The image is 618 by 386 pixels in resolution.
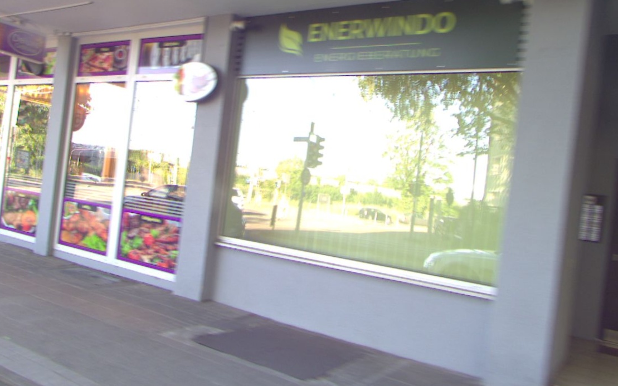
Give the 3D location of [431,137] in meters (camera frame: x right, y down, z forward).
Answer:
(1.22, -0.53, 5.61)

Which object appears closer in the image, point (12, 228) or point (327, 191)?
point (327, 191)

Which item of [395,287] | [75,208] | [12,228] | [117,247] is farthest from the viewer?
[12,228]

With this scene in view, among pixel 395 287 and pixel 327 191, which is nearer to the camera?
pixel 395 287

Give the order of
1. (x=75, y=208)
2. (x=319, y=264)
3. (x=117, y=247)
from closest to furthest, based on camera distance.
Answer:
(x=319, y=264) < (x=117, y=247) < (x=75, y=208)

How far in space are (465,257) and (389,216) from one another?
2.85ft

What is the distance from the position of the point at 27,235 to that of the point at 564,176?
7.49 meters

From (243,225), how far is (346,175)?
4.73 ft

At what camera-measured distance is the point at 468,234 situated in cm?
538

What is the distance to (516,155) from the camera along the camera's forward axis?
448 centimetres

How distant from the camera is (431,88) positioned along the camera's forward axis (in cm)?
569

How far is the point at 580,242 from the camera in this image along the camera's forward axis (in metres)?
5.18

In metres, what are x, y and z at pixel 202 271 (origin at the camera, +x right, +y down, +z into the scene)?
(-1.21, 0.85, 6.13)

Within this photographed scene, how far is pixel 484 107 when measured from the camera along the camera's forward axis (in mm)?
5380

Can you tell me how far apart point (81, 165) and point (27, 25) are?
2.01m

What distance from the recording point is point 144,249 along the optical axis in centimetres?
685

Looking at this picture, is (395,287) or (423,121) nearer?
(395,287)

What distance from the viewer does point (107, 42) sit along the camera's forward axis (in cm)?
752

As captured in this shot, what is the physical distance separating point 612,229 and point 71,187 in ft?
23.3

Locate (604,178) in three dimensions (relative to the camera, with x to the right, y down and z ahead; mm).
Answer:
(3391, -156, 6562)

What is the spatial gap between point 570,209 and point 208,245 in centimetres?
363

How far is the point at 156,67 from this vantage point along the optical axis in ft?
22.8

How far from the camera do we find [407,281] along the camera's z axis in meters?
5.02
